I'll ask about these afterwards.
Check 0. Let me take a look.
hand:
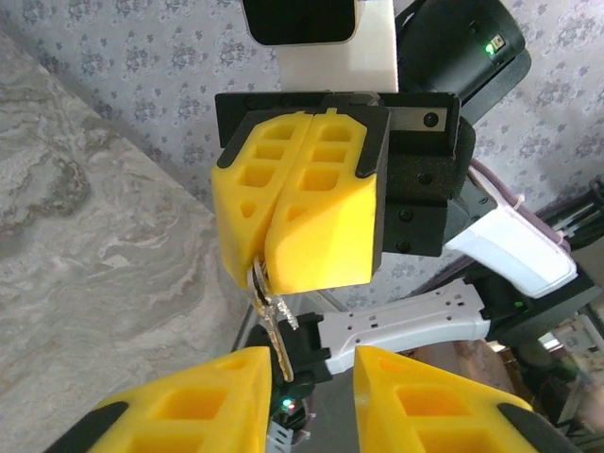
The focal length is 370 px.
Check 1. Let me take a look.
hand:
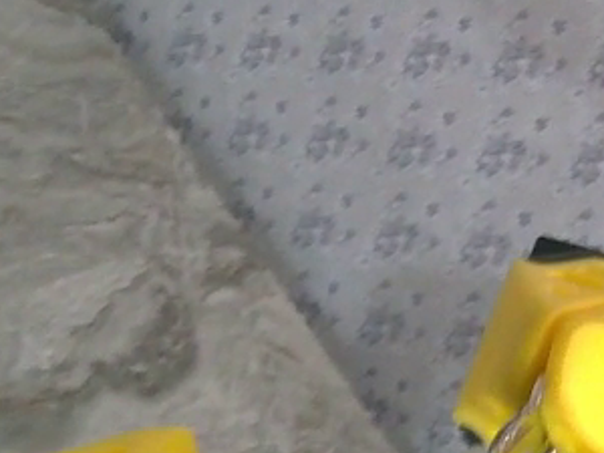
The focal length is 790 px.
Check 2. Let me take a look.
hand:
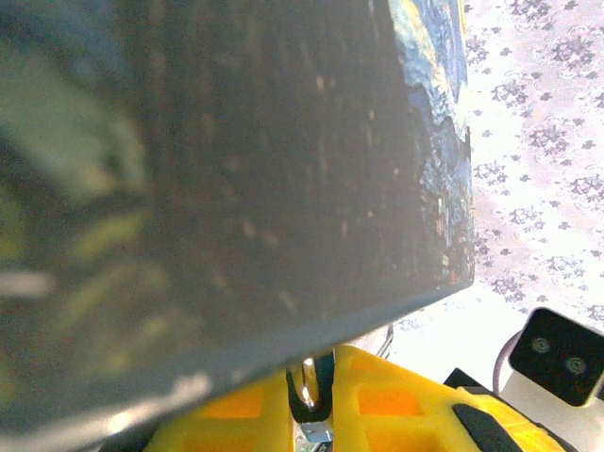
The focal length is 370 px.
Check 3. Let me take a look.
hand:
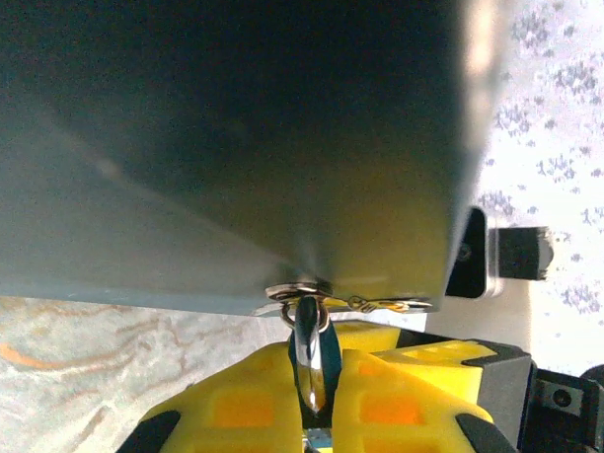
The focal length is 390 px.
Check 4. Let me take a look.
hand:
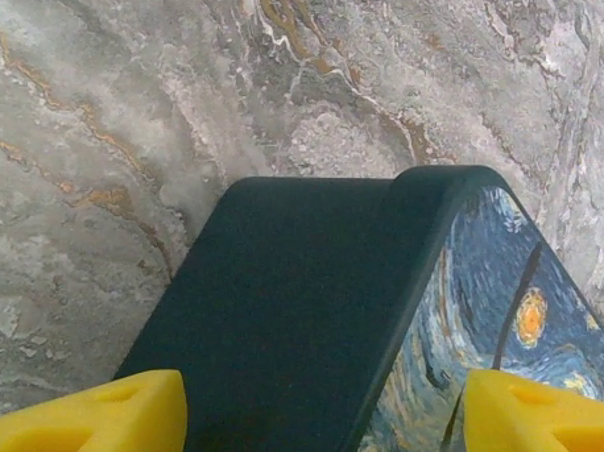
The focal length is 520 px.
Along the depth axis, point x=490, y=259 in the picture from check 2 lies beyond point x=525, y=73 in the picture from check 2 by 79mm.
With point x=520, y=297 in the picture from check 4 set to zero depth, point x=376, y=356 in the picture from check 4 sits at -29mm.
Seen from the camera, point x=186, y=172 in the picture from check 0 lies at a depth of 713mm.
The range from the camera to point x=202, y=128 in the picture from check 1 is 820mm.
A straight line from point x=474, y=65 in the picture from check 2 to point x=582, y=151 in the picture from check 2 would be 193mm long.
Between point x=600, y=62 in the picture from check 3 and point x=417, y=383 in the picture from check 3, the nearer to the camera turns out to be point x=417, y=383 in the picture from check 3.
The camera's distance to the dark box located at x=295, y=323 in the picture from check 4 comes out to 93mm.
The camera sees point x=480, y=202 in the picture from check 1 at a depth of 689mm.
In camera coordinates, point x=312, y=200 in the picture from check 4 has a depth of 110mm.
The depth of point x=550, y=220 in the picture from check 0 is 663mm.
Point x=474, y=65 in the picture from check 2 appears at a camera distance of 545mm.
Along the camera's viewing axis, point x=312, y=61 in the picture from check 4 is 162mm out.
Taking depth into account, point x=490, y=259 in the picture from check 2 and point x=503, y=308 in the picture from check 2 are 85mm apart.
